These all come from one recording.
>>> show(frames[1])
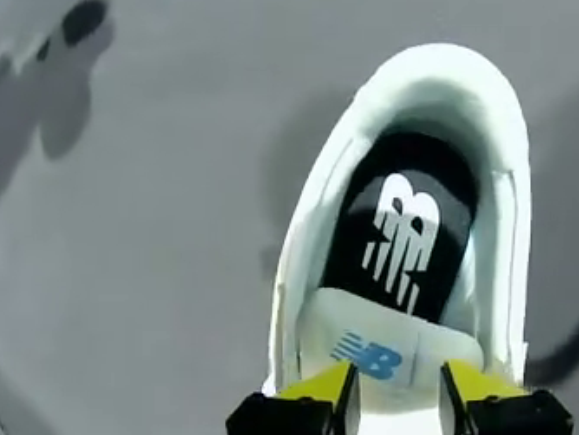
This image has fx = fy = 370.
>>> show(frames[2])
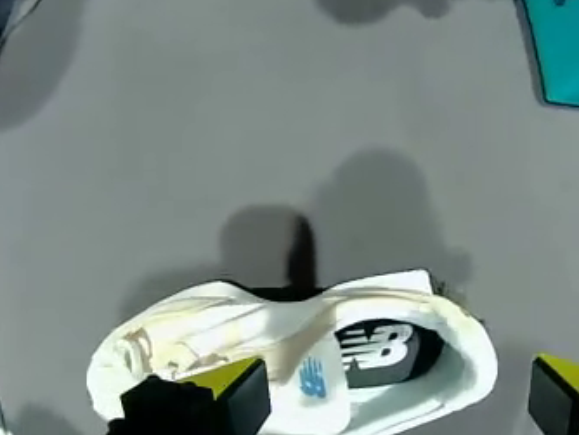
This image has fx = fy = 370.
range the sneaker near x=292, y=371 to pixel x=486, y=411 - 21 cm
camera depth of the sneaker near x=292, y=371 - 17 cm
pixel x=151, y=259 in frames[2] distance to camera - 28 cm
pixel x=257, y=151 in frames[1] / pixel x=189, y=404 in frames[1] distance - 17 cm
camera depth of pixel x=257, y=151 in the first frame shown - 22 cm
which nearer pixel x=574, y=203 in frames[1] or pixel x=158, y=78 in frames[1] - Pixel x=574, y=203 in frames[1]
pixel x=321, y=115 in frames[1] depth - 21 cm
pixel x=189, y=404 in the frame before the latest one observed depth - 22 cm
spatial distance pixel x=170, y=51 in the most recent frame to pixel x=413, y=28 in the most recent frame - 22 cm
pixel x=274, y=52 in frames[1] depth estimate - 22 cm
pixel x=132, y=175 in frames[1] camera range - 24 cm
